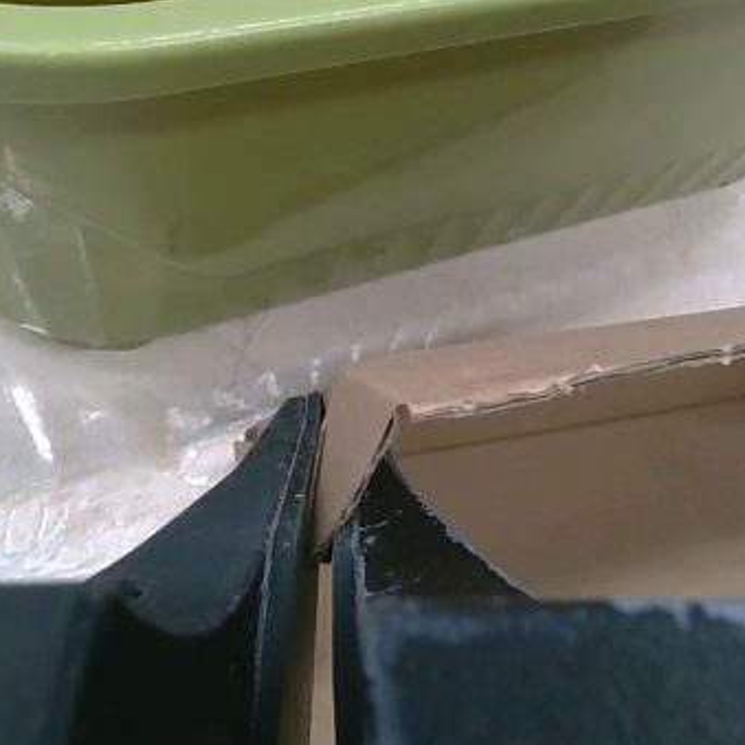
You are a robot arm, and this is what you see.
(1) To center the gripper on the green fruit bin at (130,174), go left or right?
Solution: left
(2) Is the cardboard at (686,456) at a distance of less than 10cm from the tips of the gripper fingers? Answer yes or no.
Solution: No.
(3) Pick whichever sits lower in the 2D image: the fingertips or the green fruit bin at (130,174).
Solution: The fingertips.
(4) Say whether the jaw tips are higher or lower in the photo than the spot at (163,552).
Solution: Higher.
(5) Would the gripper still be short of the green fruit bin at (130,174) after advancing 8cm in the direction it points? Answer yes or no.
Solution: No.
